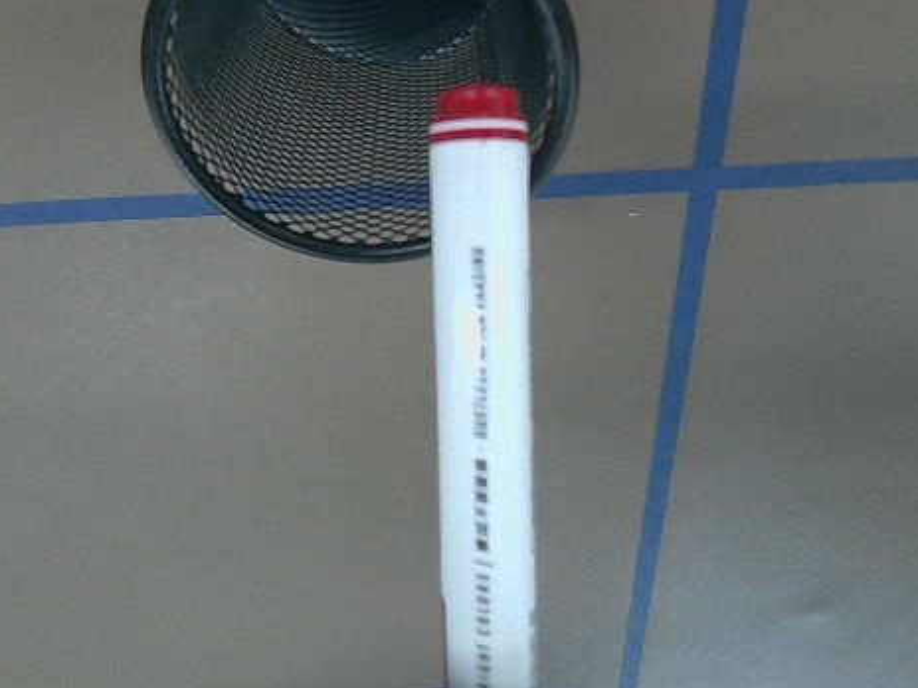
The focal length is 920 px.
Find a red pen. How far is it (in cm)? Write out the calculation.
Pixel: (483, 408)
Opposite edges: (438, 406), (531, 404)
Apparent size = √((531 − 438)² + (406 − 404)²) = 93 px
Physical size ≈ 1.3 cm
Depth = focal length × physical size / apparent size = 920 × 1.3 / 93 = 12.9 cm
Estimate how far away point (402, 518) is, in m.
0.442
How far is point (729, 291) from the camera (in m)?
0.354
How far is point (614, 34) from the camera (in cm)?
29.0
